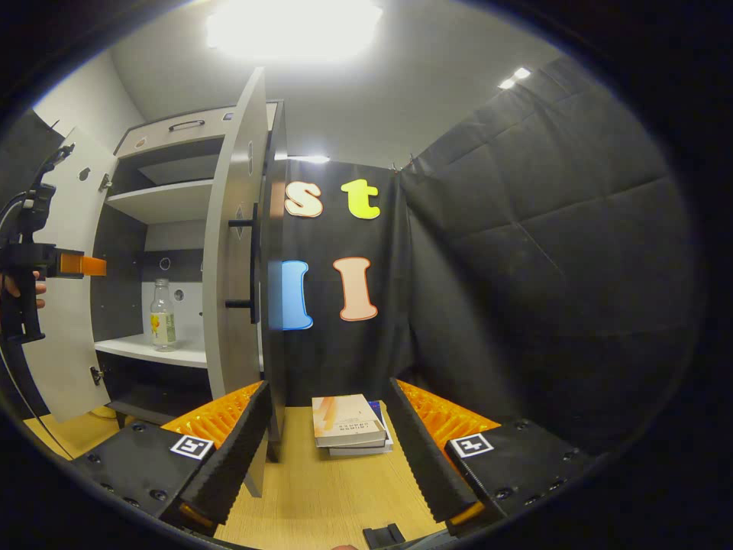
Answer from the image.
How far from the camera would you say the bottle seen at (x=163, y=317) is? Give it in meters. 0.430
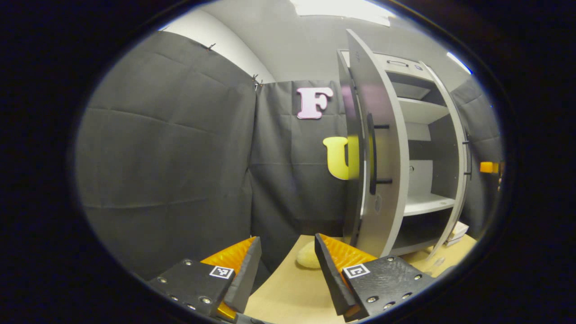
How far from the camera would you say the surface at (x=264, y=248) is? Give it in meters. 0.960
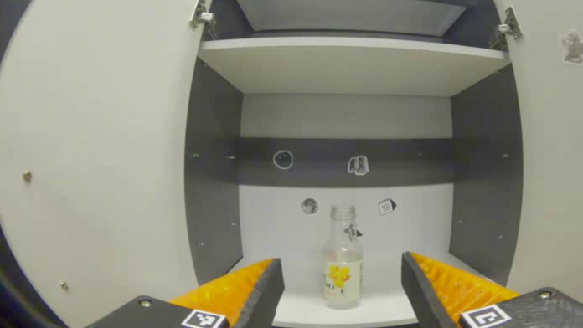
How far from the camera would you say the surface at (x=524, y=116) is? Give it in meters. 0.272
